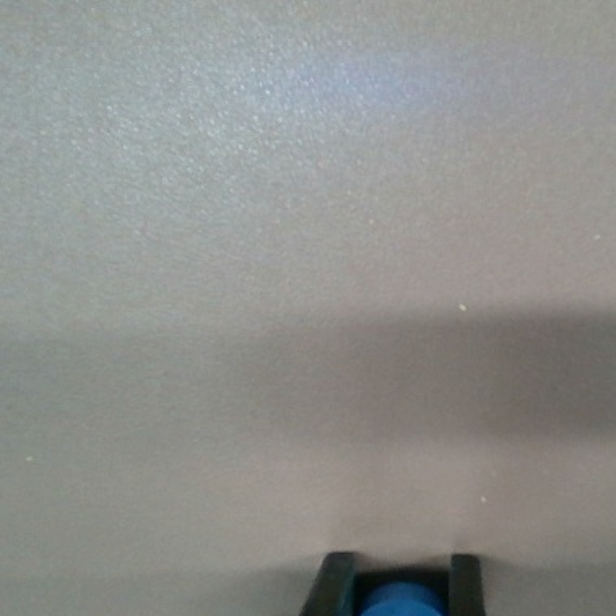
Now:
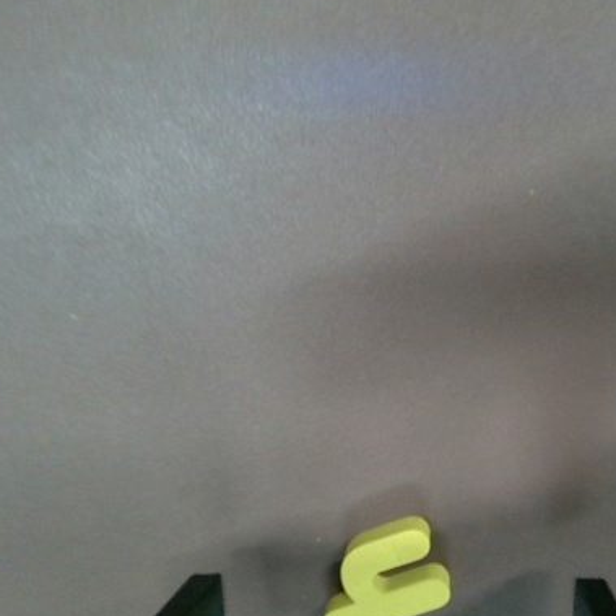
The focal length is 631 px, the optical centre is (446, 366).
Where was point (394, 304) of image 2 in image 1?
[328, 548]
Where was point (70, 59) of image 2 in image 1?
[110, 243]
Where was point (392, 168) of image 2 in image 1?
[368, 437]
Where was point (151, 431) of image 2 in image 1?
[64, 578]
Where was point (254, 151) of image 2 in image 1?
[249, 379]
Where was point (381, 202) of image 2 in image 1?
[348, 461]
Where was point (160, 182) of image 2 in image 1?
[153, 374]
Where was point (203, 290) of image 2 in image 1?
[159, 477]
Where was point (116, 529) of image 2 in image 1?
out of view
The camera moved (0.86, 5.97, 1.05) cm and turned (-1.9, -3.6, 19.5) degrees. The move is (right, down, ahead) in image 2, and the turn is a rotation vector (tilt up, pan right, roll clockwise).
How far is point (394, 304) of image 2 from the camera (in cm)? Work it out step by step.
Match in image 1: (328, 548)
Lens distortion: small
Corrected for the turn = (328, 548) rotated by (1.9, 3.6, -19.5) degrees = (431, 547)
Parallax in y = 547 - 304 = 243 px
Pixels from centre = 547 - 366 = 181 px
Depth = (focal length * move down - pixels from centre * move ahead) / parallax = (631 * 5.97 - 181 * 1.05) / 243 = (3767.07 - 190.05) / 243 = 3577.02 / 243 = 14.7 cm
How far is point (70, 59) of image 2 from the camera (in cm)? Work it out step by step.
Match in image 1: (110, 243)
Lens distortion: small
Corrected for the turn = (110, 243) rotated by (1.9, 3.6, -19.5) degrees = (133, 336)
Parallax in y = 336 - 59 = 277 px
Pixels from centre = 336 - 366 = -30 px
Depth = (focal length * move down - pixels from centre * move ahead) / parallax = (631 * 5.97 - (-30) * 1.05) / 277 = (3767.07 - (-31.5)) / 277 = 3798.57 / 277 = 13.7 cm
